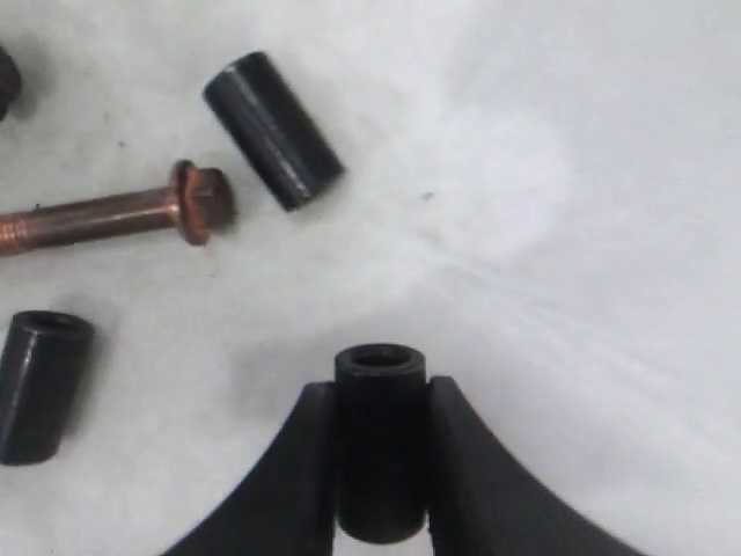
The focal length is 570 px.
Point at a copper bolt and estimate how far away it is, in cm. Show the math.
Position in the image: (193, 205)
Opposite edges: (26, 212), (233, 201)
Span in pixels = √((233 - 26)² + (212 - 201)²) = 207 px
Real span ≈ 5.3 cm
Depth = focal length × real span / span in pixels = 570 × 5.3 / 207 = 14.6 cm
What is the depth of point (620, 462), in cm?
17.2
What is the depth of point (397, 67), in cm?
15.8
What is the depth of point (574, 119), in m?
0.162
